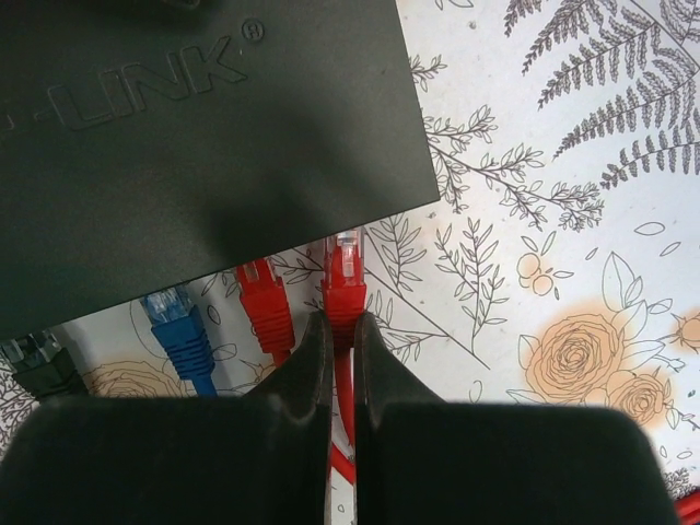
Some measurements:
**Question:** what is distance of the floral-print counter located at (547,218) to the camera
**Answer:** 15.4cm

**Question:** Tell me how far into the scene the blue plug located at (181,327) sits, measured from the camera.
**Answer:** 13.1cm

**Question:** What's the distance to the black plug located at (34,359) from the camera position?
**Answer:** 13.0cm

